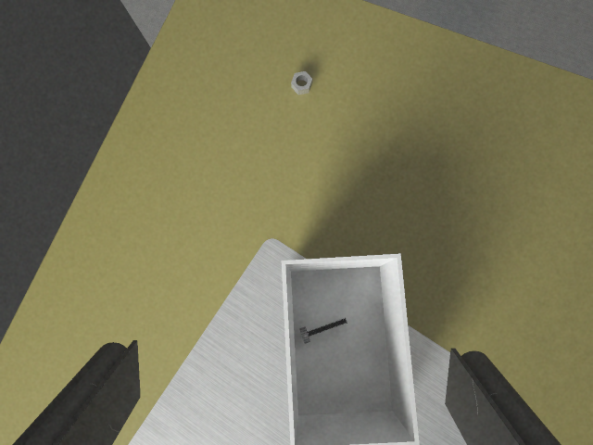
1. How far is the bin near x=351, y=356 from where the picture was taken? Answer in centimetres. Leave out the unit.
40.1
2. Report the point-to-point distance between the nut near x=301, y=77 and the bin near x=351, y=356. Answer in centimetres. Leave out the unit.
28.0
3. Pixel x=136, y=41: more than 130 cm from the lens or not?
Nope.
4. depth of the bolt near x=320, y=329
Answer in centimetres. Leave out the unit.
39.7
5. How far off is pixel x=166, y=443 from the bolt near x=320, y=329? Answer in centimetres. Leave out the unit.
17.4
